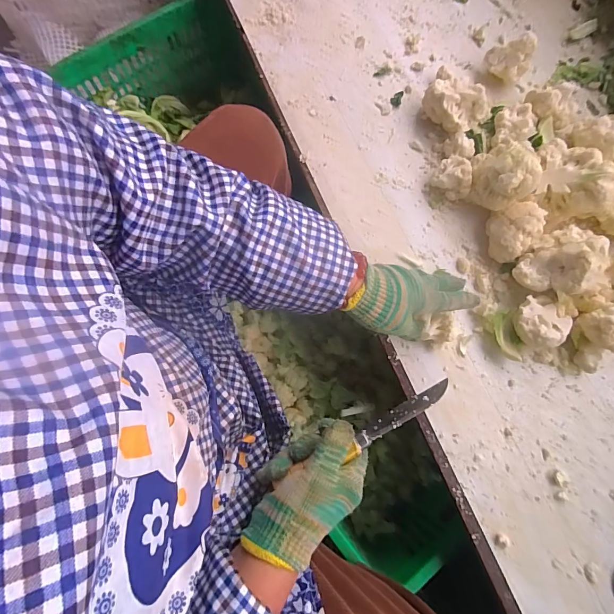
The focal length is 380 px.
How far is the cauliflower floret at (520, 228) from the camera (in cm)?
50.1
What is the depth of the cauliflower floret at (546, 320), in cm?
46.6
